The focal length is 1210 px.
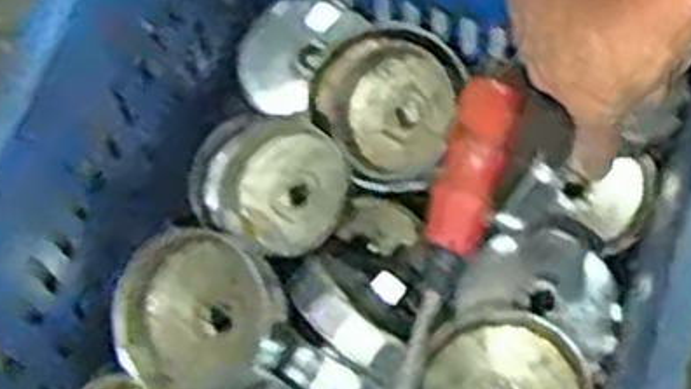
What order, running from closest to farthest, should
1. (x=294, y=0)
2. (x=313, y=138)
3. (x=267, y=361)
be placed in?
(x=267, y=361), (x=313, y=138), (x=294, y=0)

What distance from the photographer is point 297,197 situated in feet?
2.375

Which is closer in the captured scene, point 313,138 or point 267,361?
point 267,361

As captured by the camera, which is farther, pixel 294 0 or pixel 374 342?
pixel 294 0

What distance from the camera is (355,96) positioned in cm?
75.9

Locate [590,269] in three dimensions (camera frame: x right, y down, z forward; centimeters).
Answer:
(14.0, 4.3, 68.3)

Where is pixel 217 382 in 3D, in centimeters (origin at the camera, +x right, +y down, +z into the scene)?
(-7.4, 10.9, 70.0)

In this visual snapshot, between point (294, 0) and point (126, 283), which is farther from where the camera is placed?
point (294, 0)

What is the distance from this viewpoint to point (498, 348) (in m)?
0.656

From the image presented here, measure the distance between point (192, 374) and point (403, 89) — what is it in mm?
212

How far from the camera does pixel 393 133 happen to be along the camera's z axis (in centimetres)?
75.5

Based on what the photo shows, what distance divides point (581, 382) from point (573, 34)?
8.34 inches

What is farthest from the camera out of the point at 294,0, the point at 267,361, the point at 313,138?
the point at 294,0

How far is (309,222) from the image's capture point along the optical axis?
719mm

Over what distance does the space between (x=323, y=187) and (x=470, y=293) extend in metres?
0.111

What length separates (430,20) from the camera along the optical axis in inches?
31.27

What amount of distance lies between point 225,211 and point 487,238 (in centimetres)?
16.2

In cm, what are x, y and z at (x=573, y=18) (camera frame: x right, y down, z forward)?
(9.9, -7.7, 52.3)

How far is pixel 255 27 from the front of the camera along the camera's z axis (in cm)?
78.9

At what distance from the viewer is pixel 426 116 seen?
0.735m

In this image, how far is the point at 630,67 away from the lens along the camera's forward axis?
0.531 metres

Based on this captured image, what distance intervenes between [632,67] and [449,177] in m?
0.151

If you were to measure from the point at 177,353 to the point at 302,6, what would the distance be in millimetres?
247
